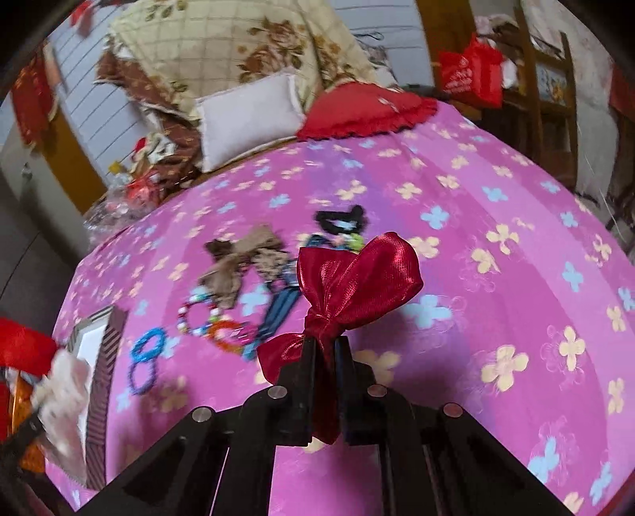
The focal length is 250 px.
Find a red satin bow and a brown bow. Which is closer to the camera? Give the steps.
Red satin bow: at (349, 291), depth ≈ 11.9 cm
Brown bow: at (258, 248), depth ≈ 29.6 cm
Comparison: 11.9 < 29.6
Answer: red satin bow
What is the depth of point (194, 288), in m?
0.323
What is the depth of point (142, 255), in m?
0.466
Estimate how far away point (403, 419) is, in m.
0.060
